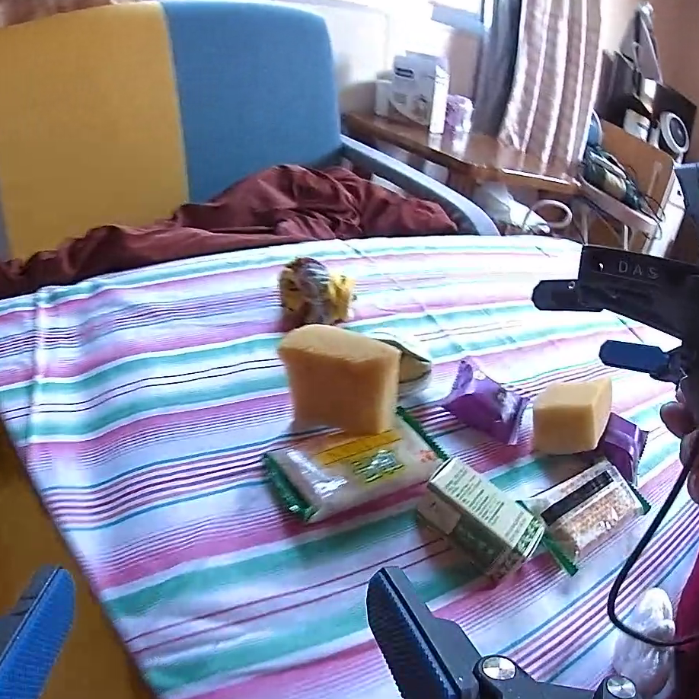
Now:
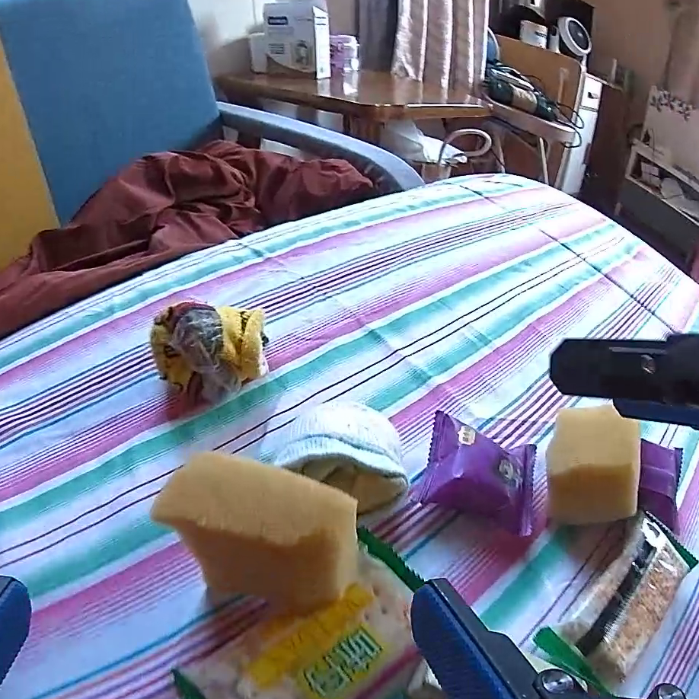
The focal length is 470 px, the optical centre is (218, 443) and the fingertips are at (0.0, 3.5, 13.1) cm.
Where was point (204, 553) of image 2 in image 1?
[302, 377]
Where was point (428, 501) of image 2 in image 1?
[447, 408]
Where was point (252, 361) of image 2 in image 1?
[345, 305]
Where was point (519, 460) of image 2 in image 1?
[515, 399]
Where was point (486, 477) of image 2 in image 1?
[488, 399]
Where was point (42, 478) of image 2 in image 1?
[185, 345]
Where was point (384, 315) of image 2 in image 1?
[441, 308]
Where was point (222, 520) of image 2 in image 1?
[321, 349]
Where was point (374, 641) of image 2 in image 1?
[399, 460]
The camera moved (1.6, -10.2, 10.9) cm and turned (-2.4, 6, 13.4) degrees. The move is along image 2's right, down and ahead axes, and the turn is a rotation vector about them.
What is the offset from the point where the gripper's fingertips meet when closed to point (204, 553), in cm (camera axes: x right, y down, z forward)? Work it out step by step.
Same point in image 1: (302, 377)
Lens distortion: small
With the camera's turn undone = (302, 377) rotated by (2.4, -6, -13.4) degrees = (233, 346)
Shift in y = 346 - 553 = -207 px
Pixels from centre = 346 - 443 = -97 px
Depth = (focal length · move down - pixels from centre · move ahead) / shift = (470 · (-10.2) - (-97) · 10.9) / (-207) = (-4794 - (-1057.3)) / (-207) = -3736.7 / (-207) = 18.1 cm
Right of the camera = (x - centre x) · depth / focal length = (204 - 218) · 18.1 / 470 = -0.5 cm
Down from the camera = (y - centre y) · depth / focal length = (553 - 443) · 18.1 / 470 = 4.2 cm
Offset = (right, down, depth) - fingertips = (-0.5, 4.2, 18.1) - (0.0, 3.5, 13.1) = (-0.5, 0.7, 5.0) cm
Would the fingertips close on that exact spot? no
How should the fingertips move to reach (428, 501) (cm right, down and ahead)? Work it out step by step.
Same point in image 1: (447, 408)
Lens distortion: too large to triangulate
Depth ≈ 21.5 cm
Right of the camera ≈ 10.4 cm
Down from the camera ≈ 2.8 cm
Offset = (right, down, depth) - fingertips = (10.4, 2.8, 21.5) - (0.0, 3.5, 13.1) = (10.4, -0.7, 8.4) cm
Would the fingertips close on that exact spot? no
